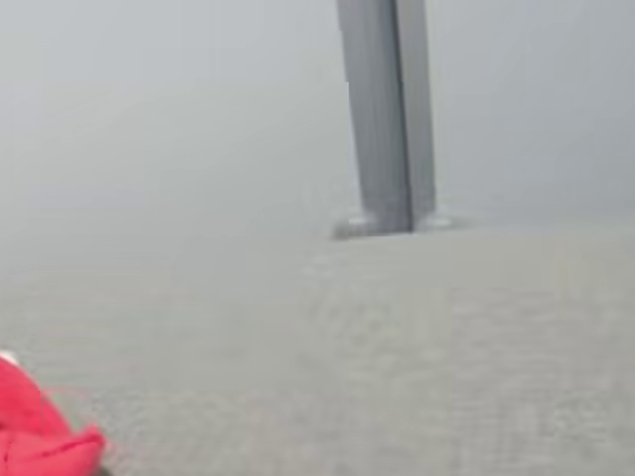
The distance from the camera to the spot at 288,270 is 0.370 m.
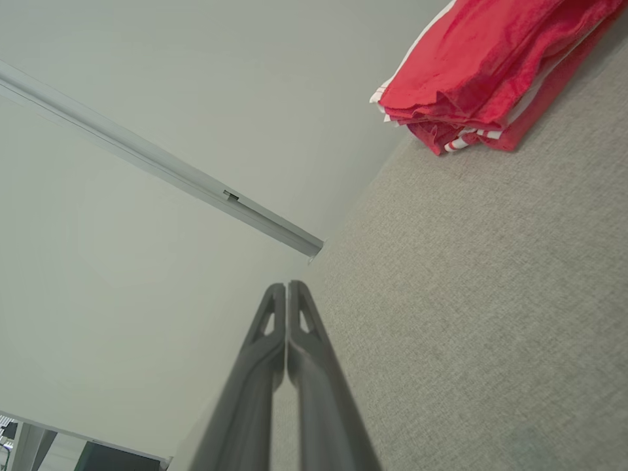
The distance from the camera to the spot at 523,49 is 0.209 m.
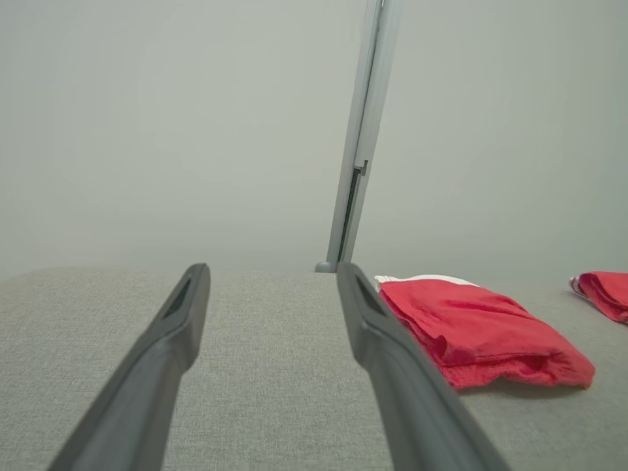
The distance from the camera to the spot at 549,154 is 0.811 m.
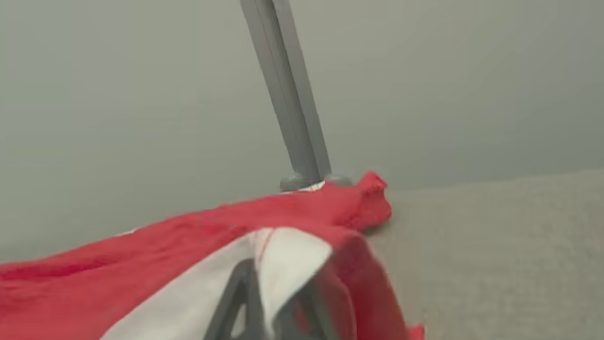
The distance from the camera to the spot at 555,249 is 0.243 m.
